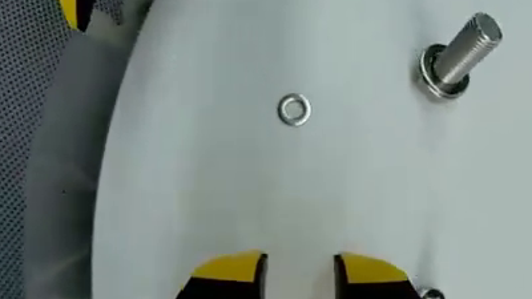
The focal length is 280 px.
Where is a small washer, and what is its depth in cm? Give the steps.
Pixel: (289, 100)
Edges: (277, 109), (310, 109)
Span in pixels = 310 - 277 = 33 px
True span ≈ 1.9 cm
Distance from the camera = focal length * true span / span in pixels = 280 * 1.9 / 33 = 16.1 cm
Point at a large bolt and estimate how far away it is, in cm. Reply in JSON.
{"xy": [443, 65], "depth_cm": 13.9}
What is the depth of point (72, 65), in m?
0.162
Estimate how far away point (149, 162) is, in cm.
15.6
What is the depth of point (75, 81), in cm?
16.6
